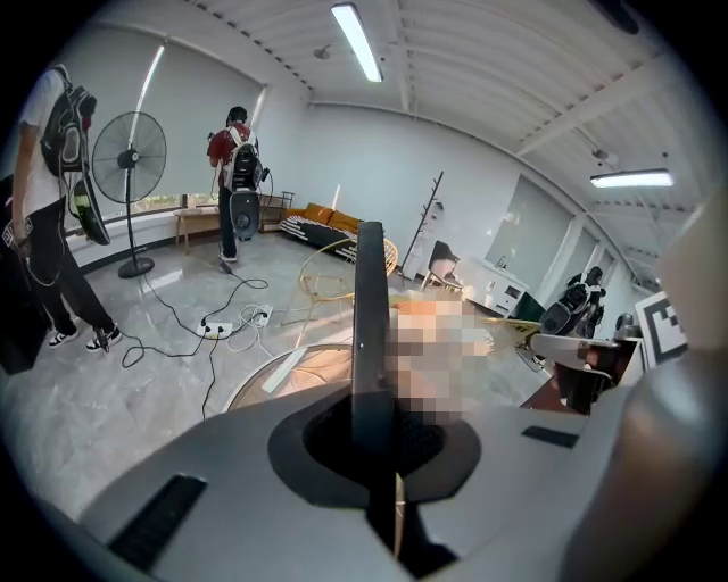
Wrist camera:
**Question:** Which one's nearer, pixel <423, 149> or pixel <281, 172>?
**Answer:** Pixel <423, 149> is closer to the camera.

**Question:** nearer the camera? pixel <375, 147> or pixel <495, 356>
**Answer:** Pixel <495, 356> is the nearer one.

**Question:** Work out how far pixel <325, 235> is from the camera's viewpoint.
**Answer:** Depth: 2.65 meters.

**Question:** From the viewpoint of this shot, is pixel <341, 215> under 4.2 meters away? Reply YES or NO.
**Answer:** YES

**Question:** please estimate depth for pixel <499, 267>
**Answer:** Somewhere near 2.56 meters.

